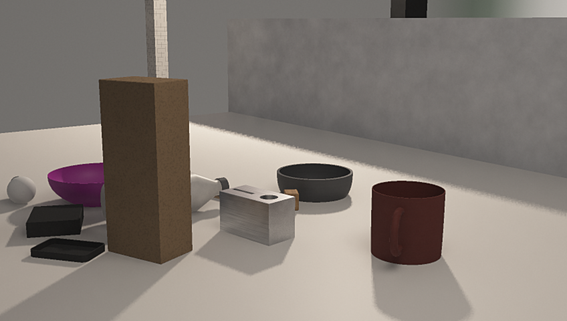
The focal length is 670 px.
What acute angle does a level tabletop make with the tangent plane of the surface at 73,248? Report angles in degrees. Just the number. 2
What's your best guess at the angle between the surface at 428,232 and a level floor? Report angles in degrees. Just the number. 89
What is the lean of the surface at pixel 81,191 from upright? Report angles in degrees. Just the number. 18
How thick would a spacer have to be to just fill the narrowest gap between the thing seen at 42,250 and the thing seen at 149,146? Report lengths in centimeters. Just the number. 0.4
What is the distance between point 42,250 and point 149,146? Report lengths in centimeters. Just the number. 22.1
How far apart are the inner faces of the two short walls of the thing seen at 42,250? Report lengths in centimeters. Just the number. 8.2
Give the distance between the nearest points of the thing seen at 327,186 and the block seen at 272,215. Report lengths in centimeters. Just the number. 14.2
